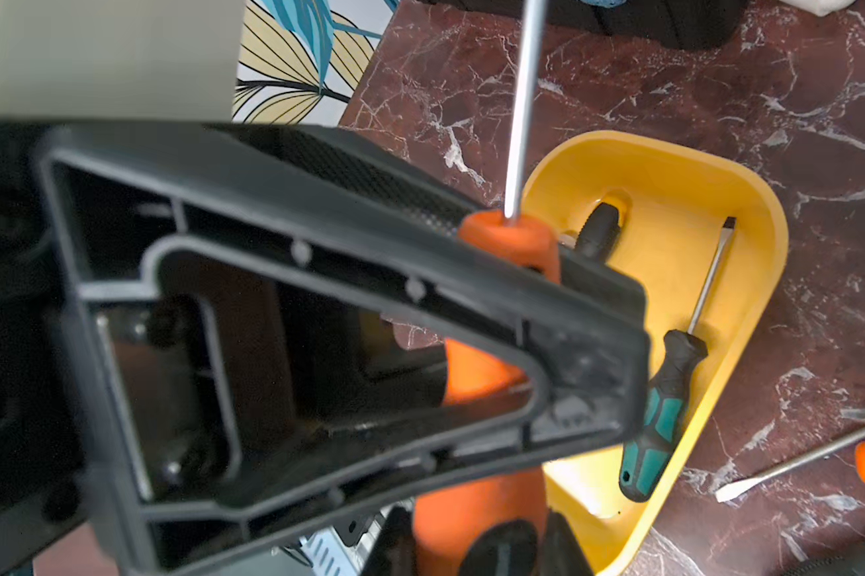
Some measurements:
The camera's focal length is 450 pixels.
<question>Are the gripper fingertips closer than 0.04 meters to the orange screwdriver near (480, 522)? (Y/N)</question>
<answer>Y.</answer>
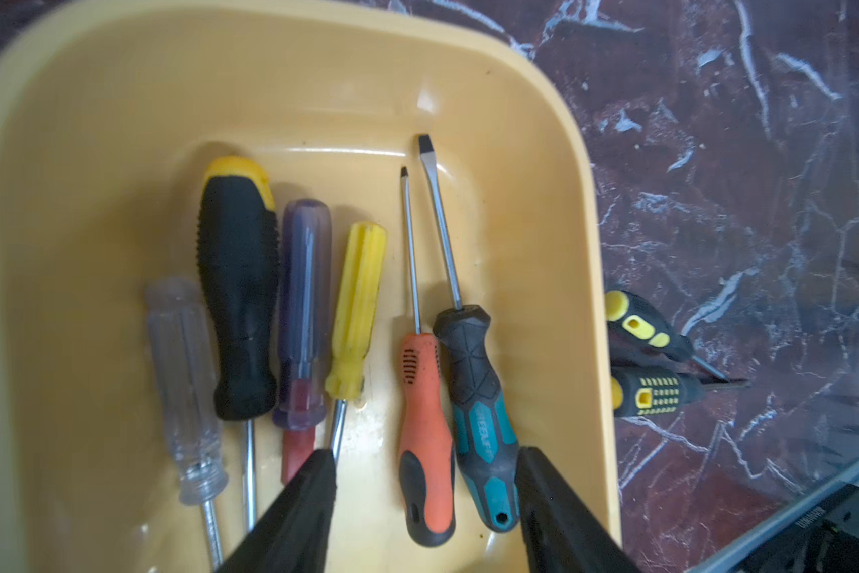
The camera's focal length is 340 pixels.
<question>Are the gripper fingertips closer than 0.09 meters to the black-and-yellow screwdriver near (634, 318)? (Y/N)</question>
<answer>N.</answer>
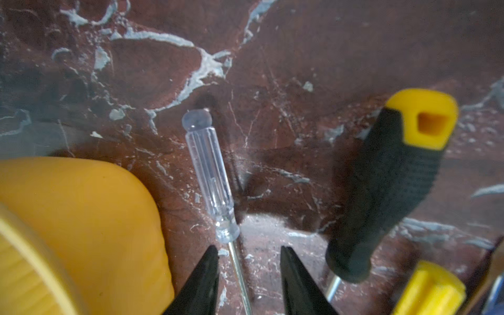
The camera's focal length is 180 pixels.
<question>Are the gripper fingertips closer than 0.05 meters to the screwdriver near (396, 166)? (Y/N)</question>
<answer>N.</answer>
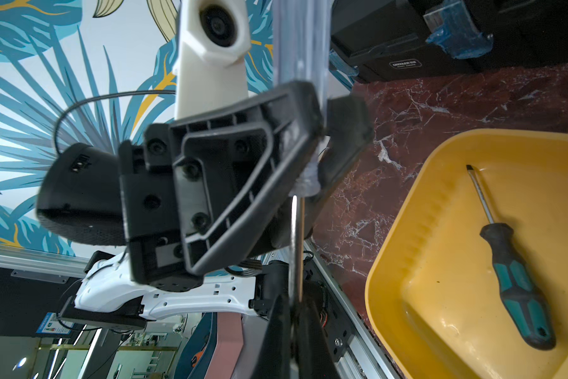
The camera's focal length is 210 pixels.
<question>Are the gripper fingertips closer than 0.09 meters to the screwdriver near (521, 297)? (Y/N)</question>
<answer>N.</answer>
